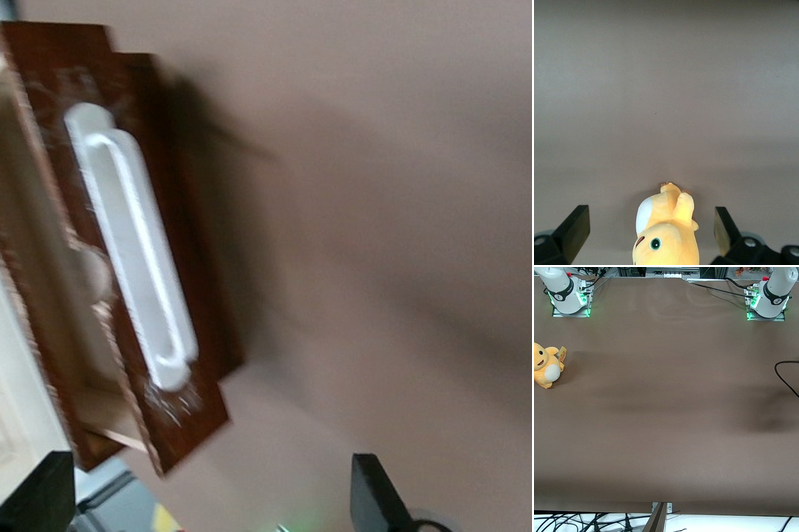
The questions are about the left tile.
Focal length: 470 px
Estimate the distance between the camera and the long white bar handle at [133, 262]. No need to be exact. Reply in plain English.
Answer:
That's 34 centimetres.
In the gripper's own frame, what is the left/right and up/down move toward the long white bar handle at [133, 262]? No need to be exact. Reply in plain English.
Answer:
Move 7 centimetres left and 4 centimetres up.
